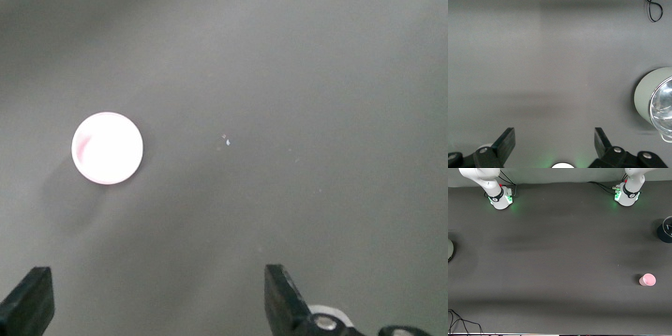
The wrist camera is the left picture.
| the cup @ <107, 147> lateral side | Left |
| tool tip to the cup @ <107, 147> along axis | 26.7 cm |
